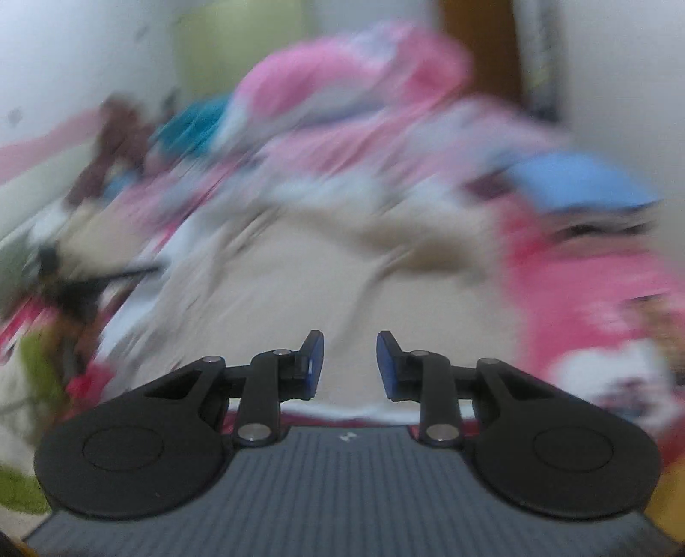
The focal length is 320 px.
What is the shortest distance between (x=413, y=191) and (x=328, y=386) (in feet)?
1.553

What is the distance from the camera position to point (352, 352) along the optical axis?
0.377 m

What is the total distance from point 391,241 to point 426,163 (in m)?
0.292

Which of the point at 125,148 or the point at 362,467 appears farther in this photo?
the point at 125,148

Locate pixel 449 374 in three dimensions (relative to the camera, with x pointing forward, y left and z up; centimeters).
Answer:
(8.4, -2.9, -3.0)

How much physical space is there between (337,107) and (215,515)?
0.904m

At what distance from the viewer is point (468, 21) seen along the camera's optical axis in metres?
1.580

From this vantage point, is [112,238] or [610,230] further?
[112,238]

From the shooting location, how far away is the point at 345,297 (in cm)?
46.6

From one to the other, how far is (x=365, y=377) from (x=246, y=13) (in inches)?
102.66

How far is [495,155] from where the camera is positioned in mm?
652

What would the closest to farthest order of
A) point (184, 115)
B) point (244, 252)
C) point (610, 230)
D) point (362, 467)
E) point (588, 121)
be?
point (362, 467), point (610, 230), point (244, 252), point (184, 115), point (588, 121)

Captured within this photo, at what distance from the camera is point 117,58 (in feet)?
4.337

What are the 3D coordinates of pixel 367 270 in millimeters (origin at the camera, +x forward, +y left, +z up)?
(503, -28, -1)

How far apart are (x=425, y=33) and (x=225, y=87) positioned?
1.779 metres

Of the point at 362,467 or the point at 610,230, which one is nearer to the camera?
the point at 362,467

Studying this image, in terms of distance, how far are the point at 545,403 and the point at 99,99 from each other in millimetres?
2216

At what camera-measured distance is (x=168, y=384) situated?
7.2 cm

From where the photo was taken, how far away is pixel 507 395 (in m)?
0.067

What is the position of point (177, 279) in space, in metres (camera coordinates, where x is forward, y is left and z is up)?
(0.534, 0.320, -0.019)

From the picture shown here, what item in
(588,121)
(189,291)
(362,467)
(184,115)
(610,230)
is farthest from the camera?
(588,121)

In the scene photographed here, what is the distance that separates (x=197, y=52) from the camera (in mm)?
1896

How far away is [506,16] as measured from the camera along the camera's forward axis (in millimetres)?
1516
